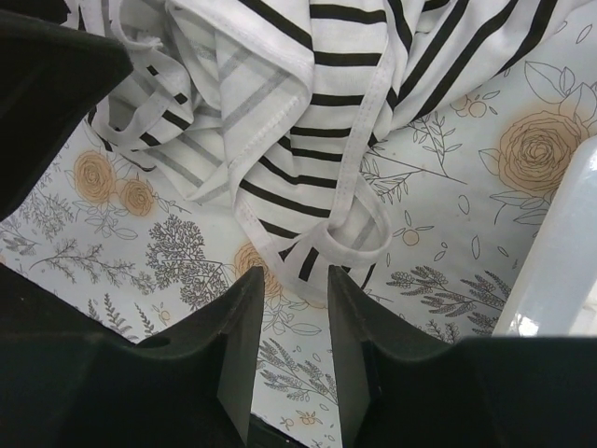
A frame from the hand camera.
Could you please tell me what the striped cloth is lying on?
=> The striped cloth is lying on a surface with a floral pattern.
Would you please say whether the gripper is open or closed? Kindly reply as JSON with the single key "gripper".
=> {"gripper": "open"}
Is the gripper to the left of the white basket @ column 560, row 252 in the image? (yes/no)
=> Yes
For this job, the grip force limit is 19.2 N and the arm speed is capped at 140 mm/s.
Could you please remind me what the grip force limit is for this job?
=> The grip force limit for this job is 19.2 N.
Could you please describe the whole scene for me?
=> A crumpled white cloth with dark stripes lies on a pale surface printed with flowers and leafy sprigs. Part of a white object with a smooth, rounded rim shows at the right edge. Dark gripper fingers reach in from the bottom of the view, and other dark shapes fill the left side.
